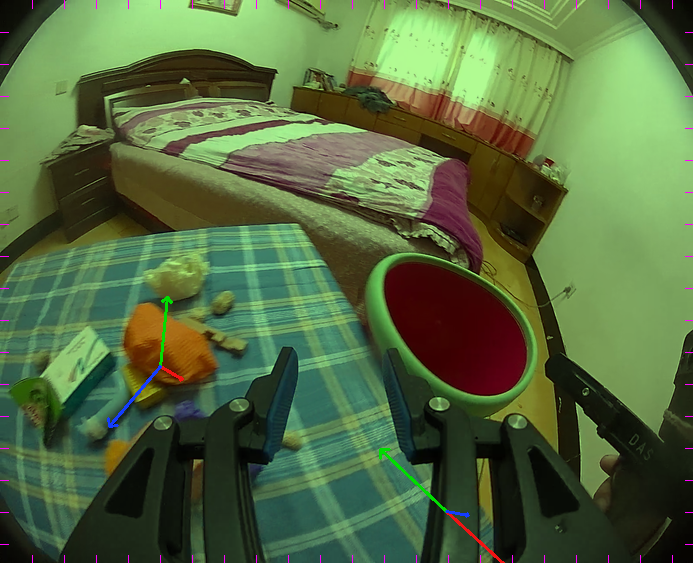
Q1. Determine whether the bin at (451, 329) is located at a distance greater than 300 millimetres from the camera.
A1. yes

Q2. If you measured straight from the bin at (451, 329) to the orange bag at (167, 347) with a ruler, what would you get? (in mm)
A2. 422

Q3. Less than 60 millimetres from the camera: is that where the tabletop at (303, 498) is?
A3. no

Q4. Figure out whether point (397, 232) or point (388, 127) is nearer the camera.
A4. point (397, 232)

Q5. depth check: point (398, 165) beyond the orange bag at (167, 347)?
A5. yes

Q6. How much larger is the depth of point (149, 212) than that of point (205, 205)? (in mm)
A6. 207

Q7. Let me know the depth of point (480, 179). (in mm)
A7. 2392

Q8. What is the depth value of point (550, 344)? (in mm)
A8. 1232

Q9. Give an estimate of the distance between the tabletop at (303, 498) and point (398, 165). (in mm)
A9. 1237

